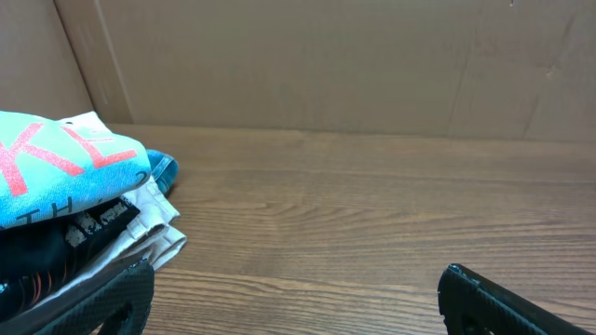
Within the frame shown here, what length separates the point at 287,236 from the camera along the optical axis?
351 mm

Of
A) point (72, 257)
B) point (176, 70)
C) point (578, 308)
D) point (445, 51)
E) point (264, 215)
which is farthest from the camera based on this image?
point (176, 70)

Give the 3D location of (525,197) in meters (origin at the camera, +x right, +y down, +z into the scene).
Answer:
(0.316, 0.041, 0.418)

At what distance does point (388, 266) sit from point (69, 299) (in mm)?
295

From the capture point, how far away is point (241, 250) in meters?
0.33

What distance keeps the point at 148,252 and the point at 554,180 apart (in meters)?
0.56

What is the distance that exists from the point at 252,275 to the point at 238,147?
0.30 metres

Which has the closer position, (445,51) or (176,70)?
(445,51)

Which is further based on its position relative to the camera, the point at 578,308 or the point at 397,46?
the point at 397,46

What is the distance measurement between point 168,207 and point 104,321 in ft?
1.05

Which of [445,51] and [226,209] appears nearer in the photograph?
[226,209]

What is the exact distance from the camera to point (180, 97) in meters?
0.62

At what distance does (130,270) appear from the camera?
3.28 inches

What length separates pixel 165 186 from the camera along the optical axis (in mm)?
401

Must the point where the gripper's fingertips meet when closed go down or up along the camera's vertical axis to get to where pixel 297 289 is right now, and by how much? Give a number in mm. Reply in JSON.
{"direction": "down", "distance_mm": 82}

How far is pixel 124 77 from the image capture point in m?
0.62

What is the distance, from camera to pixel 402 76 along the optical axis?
1.806ft

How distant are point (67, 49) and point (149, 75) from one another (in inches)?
6.60

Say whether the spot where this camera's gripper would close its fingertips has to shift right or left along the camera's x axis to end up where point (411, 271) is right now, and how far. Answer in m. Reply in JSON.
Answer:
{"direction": "right", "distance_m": 0.115}

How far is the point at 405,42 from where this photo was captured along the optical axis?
521mm

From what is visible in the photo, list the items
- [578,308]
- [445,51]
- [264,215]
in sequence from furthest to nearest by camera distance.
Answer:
[445,51] → [264,215] → [578,308]

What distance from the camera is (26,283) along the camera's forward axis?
19.9 centimetres

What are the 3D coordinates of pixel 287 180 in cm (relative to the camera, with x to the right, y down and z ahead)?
(-1.8, 1.9, 45.6)

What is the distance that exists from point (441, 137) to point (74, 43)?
750 millimetres

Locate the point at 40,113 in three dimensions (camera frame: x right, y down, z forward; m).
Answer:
(-0.478, -0.101, 0.553)

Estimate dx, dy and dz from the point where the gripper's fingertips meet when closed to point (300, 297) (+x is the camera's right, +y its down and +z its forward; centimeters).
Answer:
(0.2, 8.6, 18.6)

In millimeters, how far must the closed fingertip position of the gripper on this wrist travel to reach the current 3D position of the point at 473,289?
50
